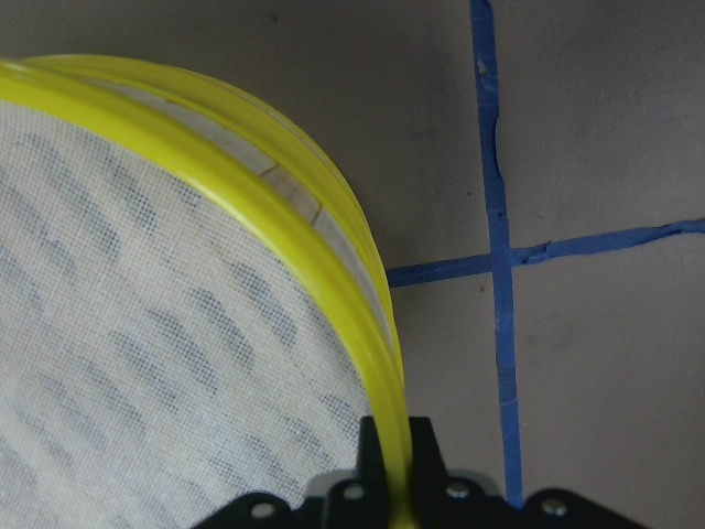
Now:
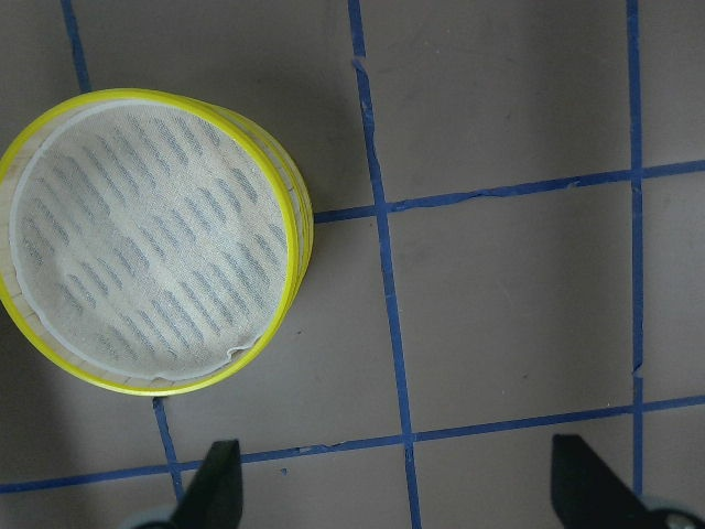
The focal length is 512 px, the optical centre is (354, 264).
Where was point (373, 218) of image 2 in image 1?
[488, 277]
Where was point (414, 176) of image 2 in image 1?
[566, 202]
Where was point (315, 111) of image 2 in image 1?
[386, 82]
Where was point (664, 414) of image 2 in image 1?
out of view
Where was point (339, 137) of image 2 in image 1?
[432, 131]
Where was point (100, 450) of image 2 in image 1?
out of view
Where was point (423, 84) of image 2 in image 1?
[596, 25]
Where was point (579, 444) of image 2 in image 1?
on the gripper
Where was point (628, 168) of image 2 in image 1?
out of view
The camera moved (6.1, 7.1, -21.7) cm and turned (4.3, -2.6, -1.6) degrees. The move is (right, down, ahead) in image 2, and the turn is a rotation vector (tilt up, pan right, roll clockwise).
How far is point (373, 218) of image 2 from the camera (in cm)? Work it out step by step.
In image 1: (488, 277)
Lens distortion: small
Without the rotation = (488, 277) rotated by (-4.3, 2.6, 1.6) degrees = (513, 320)
Disparity in x = 513 - 373 = 140 px
Pixels from centre = 513 - 354 = 159 px
Depth = (focal length * move right - pixels from centre * move ahead) / disparity = (512 * 6.1 - 159 * (-21.7)) / 140 = (3123.2 - (-3450.3)) / 140 = 6573.5 / 140 = 47.0 cm
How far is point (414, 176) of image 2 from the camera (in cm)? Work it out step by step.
In image 1: (566, 202)
Lens distortion: small
Without the rotation = (566, 202) rotated by (-4.3, 2.6, 1.6) degrees = (594, 246)
Disparity in x = 594 - 414 = 180 px
Pixels from centre = 594 - 354 = 240 px
Depth = (focal length * move right - pixels from centre * move ahead) / disparity = (512 * 6.1 - 240 * (-21.7)) / 180 = (3123.2 - (-5208)) / 180 = 8331.2 / 180 = 46.3 cm
